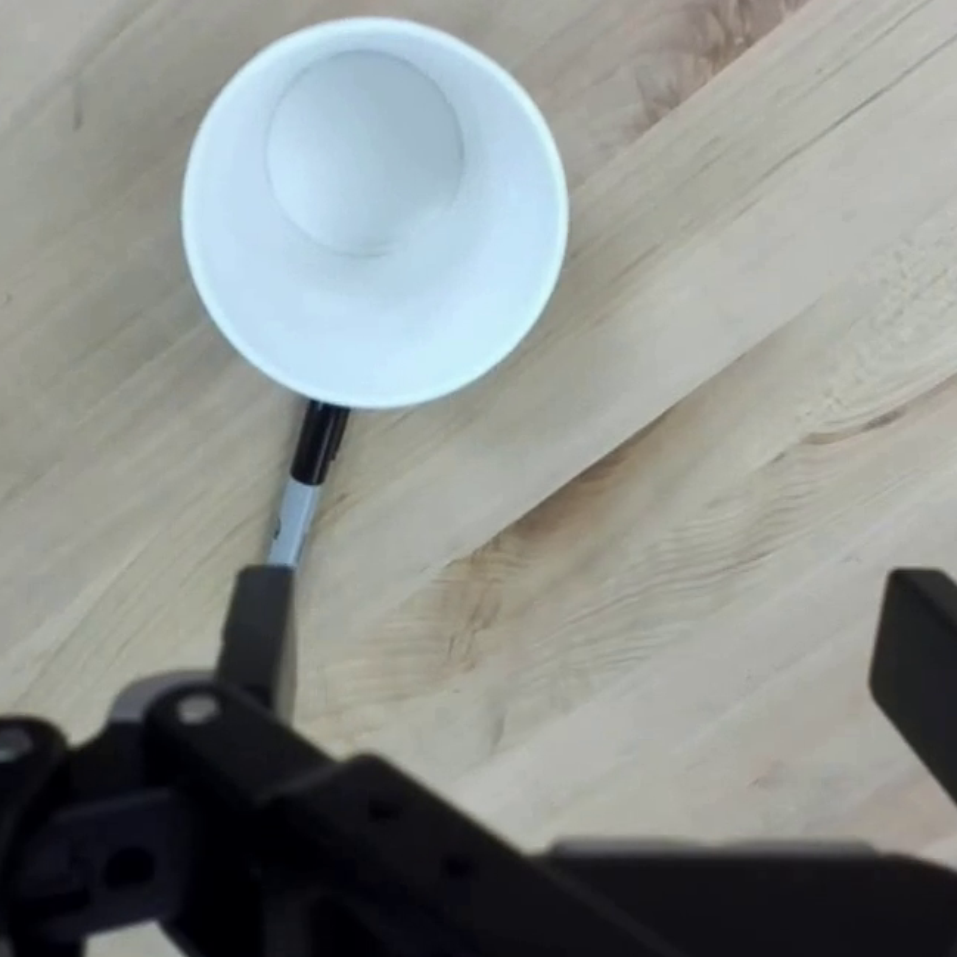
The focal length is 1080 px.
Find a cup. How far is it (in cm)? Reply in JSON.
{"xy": [375, 192], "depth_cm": 34.2}
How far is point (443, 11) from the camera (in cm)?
32.7
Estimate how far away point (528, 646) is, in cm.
42.8
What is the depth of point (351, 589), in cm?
41.3
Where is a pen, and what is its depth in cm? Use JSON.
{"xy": [310, 443], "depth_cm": 37.3}
